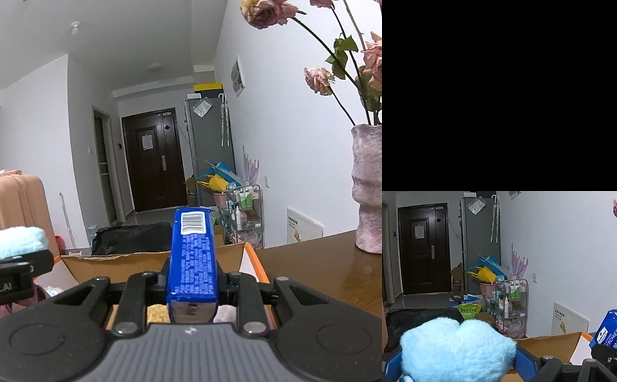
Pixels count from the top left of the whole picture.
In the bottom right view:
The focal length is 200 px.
How far from the camera would you say the box near (549, 348) is (centimeters)? 35 centimeters.
Camera distance of the dark door near (424, 249) (centimeters)? 427 centimeters, roughly.
The surface at (526, 359) — depth (centimeters)? The depth is 12 centimeters.
Quick check: how far is the dark door near (424, 249) from the plush near (458, 350) (centimeters)? 459 centimeters or so.
Looking at this photo, what's the depth of the plush near (458, 350) (centimeters)? 11 centimeters, roughly.
